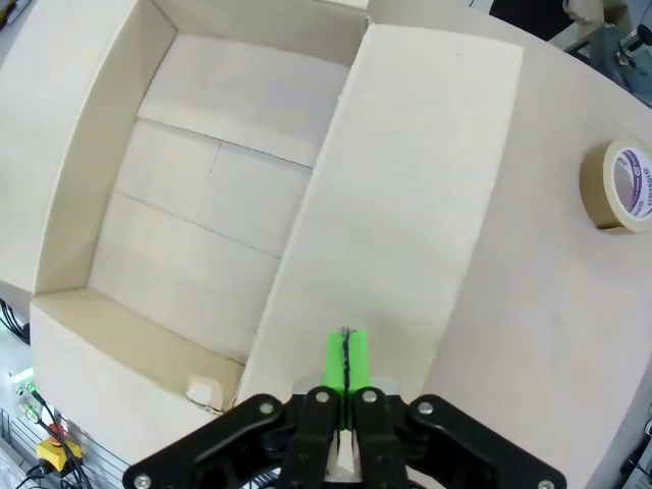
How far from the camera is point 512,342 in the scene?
1.155 feet

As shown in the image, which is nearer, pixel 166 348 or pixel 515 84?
pixel 515 84

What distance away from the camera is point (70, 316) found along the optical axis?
30.5 cm

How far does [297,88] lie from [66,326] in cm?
34.3

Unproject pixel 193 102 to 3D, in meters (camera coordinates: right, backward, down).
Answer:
(-0.153, -0.376, -0.174)

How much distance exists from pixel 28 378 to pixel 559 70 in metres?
1.004

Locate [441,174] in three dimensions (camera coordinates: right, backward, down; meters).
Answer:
(0.078, -0.234, -0.053)

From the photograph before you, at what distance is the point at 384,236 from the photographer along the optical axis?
0.250 meters

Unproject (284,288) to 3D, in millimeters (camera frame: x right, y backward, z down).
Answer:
(-30, -266, 26)

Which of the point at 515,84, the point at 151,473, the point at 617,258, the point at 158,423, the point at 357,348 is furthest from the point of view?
the point at 617,258

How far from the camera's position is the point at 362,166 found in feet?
0.839

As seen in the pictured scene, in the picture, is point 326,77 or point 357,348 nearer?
point 357,348

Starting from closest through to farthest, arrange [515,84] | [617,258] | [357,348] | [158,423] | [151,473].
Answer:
[151,473], [357,348], [515,84], [158,423], [617,258]

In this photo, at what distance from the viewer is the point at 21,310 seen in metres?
0.411

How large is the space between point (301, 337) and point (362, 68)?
0.211m

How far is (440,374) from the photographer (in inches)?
14.11

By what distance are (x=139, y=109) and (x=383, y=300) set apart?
365mm

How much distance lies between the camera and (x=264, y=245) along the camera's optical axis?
14.61 inches

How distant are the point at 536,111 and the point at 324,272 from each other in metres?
0.310

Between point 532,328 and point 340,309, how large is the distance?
238mm

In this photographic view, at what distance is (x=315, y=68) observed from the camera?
0.363 meters

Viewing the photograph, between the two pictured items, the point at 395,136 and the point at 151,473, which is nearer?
the point at 151,473

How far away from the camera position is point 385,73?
252 millimetres
